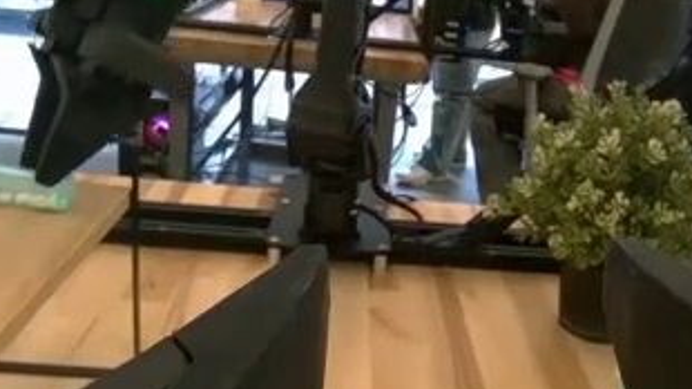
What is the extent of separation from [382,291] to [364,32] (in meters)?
0.25

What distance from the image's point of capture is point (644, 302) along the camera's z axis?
0.09m

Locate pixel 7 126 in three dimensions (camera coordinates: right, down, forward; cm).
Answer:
(-157.6, -32.4, 348.6)

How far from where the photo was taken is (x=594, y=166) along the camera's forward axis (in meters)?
0.56

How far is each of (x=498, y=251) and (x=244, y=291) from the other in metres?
0.71

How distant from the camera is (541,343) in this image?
0.64m

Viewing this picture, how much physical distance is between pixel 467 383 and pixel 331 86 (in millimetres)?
305

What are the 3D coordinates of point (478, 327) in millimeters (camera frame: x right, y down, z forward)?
(122, 120, 657)

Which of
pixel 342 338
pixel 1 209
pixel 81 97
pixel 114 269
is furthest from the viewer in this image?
pixel 114 269

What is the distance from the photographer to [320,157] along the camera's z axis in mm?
730

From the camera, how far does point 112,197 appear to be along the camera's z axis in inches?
19.01

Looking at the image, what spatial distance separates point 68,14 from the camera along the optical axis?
0.42 meters

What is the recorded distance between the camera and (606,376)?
1.960 feet

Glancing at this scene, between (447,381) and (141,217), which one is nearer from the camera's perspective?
(447,381)

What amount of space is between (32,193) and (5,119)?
3.40 metres

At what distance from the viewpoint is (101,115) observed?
42.2 centimetres

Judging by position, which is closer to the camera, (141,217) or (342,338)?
(342,338)

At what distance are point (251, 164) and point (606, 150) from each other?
8.064ft

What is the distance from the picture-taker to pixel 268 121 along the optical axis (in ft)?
10.65

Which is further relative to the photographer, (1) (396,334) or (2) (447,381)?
(1) (396,334)

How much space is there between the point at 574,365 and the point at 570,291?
0.225 feet

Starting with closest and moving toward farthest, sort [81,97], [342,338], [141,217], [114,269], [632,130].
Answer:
1. [81,97]
2. [632,130]
3. [342,338]
4. [114,269]
5. [141,217]

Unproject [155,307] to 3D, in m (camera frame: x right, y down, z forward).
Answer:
(-0.164, 0.097, 0.649)
